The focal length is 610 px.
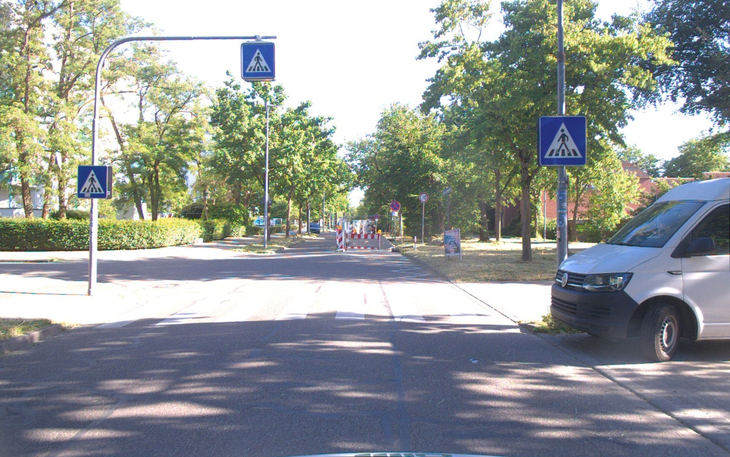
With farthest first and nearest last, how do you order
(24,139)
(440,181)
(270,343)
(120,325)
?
(440,181), (24,139), (120,325), (270,343)

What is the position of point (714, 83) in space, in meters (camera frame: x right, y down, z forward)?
(11.18, -4.38, 20.00)

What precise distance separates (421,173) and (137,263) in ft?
73.5

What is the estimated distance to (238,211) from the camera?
60546mm

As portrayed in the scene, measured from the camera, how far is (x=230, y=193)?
61.8m

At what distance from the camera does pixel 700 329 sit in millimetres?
7166

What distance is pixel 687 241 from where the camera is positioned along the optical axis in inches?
278

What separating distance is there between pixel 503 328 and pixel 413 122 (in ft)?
120

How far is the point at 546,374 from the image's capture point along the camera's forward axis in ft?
20.9

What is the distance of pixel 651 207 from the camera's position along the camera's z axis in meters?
8.44

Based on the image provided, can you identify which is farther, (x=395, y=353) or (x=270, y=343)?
(x=270, y=343)

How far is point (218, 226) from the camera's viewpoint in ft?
160

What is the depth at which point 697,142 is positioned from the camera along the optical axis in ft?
111

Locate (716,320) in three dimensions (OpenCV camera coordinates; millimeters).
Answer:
(4020, 1059, 7138)

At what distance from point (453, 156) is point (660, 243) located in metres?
33.5

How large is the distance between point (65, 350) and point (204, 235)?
37763 mm

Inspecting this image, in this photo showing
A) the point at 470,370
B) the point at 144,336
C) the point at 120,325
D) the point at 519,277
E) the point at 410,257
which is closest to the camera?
the point at 470,370

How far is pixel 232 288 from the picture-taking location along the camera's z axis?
15212 millimetres

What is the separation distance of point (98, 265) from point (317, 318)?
660 inches

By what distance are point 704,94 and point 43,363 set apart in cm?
2276

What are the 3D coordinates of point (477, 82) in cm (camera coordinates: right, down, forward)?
(307, -390, 1766)

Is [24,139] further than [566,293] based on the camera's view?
Yes

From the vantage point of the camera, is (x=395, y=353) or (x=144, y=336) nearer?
(x=395, y=353)
